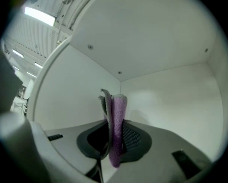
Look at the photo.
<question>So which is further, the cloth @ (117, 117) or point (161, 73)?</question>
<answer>point (161, 73)</answer>
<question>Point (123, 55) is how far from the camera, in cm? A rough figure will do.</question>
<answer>14 cm</answer>
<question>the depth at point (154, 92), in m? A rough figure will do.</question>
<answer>0.16 m</answer>
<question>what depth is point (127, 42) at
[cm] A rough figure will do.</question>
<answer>11 cm</answer>
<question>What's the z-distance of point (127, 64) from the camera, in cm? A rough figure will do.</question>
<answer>17 cm</answer>
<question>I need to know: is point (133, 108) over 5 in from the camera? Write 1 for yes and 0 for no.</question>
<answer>1</answer>
